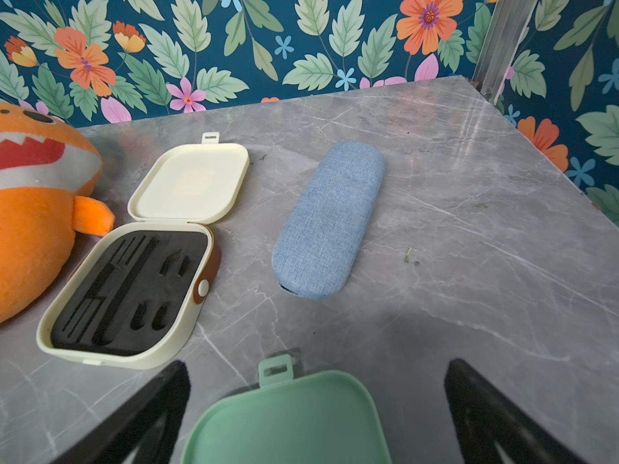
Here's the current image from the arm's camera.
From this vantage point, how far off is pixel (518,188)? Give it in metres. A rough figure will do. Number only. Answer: 0.25
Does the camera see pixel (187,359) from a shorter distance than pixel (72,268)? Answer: yes
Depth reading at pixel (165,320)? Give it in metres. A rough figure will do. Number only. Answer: 0.18
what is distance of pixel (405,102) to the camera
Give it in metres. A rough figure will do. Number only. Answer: 0.38
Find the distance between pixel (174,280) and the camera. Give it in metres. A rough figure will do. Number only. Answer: 0.20
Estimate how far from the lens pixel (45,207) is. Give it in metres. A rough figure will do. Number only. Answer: 0.20
